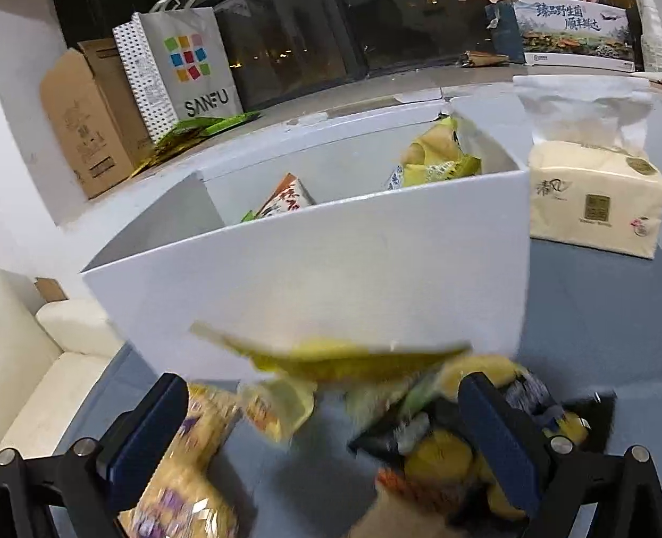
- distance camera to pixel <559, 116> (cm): 20.3
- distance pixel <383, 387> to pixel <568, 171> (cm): 21.9
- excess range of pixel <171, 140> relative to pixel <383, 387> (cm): 40.1
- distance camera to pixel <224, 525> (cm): 12.0
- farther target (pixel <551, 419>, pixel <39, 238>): pixel <39, 238>
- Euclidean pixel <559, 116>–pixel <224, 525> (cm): 36.5
